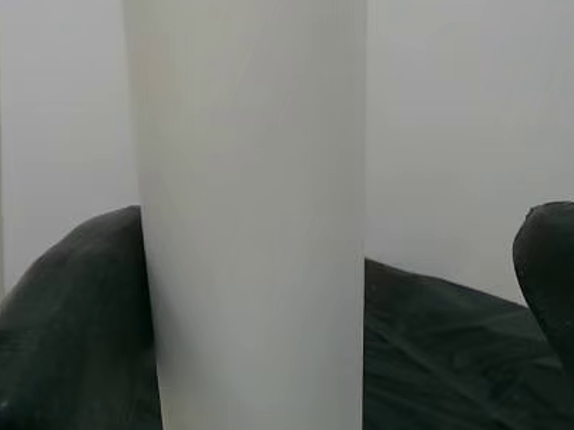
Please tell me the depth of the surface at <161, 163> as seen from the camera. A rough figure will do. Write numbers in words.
Seventy-seven millimetres.
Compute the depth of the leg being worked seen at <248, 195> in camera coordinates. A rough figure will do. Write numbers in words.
Seventy-five millimetres.
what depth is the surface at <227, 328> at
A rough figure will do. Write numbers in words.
Seventy-eight millimetres.
